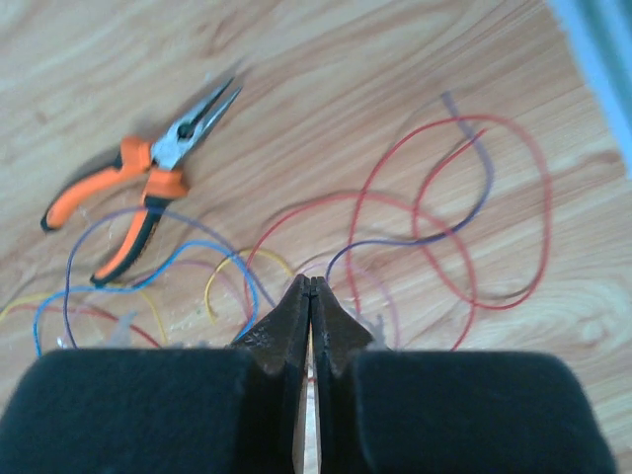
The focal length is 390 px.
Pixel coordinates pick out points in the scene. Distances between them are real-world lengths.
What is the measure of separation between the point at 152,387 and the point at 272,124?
0.217 meters

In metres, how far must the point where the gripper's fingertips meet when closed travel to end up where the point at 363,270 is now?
0.097

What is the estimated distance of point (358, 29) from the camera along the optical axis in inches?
8.62

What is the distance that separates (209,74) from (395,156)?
124 millimetres

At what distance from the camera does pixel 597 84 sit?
207 mm

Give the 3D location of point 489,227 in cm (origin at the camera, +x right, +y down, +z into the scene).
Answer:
(10.4, -0.4, 22.5)

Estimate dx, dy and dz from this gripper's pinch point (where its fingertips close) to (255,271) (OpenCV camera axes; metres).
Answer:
(-0.031, 0.004, 0.100)

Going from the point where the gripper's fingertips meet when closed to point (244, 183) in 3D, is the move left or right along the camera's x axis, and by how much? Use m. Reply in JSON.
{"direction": "left", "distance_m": 0.037}

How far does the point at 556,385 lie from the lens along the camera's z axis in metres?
0.033

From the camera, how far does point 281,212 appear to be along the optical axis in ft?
0.790

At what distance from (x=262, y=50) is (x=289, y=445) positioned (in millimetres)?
221

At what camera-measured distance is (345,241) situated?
0.780 feet

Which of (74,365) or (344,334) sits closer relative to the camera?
(74,365)

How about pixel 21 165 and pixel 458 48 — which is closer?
pixel 458 48

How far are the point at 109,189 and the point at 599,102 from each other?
0.982 feet

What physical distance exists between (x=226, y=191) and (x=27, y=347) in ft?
0.643

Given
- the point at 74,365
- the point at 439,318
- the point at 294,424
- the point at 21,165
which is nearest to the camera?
the point at 74,365

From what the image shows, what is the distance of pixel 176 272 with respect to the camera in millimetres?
256

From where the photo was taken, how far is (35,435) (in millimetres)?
30

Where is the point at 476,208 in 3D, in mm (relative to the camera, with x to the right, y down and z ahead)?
(96, -15, 224)

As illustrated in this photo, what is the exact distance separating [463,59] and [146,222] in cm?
20.9

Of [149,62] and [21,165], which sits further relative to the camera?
[21,165]

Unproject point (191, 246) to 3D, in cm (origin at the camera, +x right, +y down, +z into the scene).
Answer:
(-8.0, 0.8, 25.2)

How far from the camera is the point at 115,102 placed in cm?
24.5

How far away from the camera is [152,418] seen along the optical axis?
3.1 centimetres

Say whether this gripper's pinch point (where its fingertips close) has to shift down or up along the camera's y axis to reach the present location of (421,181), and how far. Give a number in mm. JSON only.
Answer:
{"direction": "up", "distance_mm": 51}

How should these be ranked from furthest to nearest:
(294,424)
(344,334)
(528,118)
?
(528,118)
(344,334)
(294,424)
